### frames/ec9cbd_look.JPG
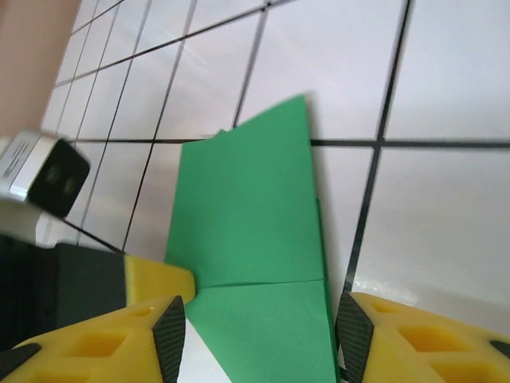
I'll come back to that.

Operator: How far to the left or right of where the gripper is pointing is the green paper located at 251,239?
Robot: 0.4cm to the left.
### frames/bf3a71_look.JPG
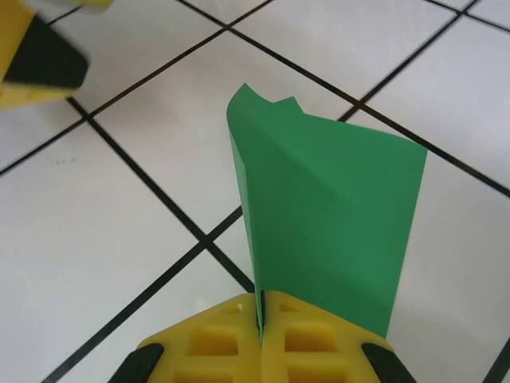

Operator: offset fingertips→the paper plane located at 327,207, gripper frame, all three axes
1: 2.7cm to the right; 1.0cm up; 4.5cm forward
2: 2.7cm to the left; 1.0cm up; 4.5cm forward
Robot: 1
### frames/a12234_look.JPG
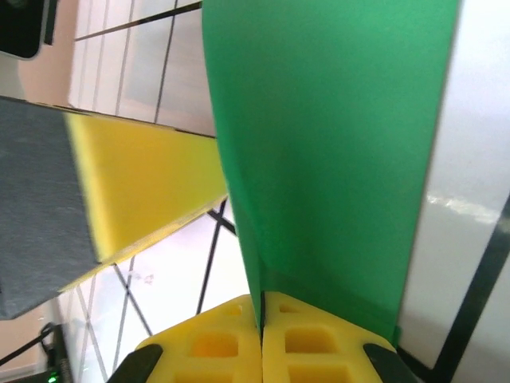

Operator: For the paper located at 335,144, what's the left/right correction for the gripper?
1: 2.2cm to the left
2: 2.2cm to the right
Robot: 2
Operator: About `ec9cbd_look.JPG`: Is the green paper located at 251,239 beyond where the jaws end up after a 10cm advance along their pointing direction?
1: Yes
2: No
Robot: 2
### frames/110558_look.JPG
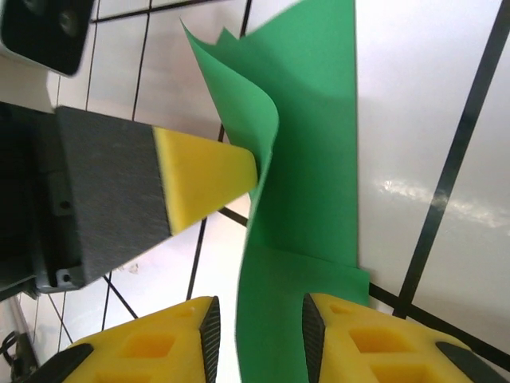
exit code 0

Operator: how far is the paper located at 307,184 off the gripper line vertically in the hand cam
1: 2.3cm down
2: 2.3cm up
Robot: 2
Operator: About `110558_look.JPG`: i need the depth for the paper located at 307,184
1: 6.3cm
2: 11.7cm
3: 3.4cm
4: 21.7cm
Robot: 2
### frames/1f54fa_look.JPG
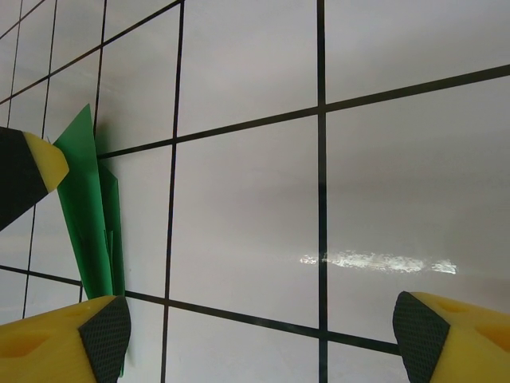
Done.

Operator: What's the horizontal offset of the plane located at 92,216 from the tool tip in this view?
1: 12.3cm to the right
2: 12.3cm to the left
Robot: 2
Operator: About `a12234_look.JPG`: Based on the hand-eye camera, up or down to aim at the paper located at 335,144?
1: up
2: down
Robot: 1
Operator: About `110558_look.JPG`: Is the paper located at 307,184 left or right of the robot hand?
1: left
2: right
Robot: 2
